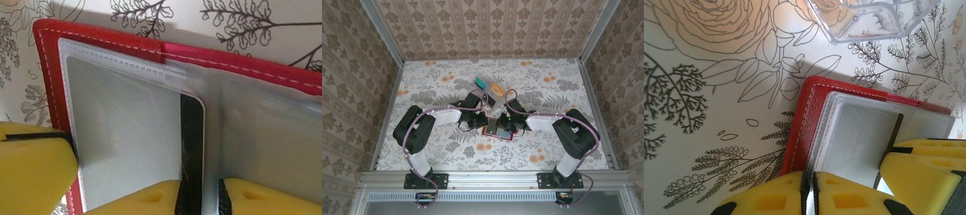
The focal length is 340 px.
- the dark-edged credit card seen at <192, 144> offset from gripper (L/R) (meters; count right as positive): -0.003
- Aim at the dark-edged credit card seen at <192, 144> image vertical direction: up
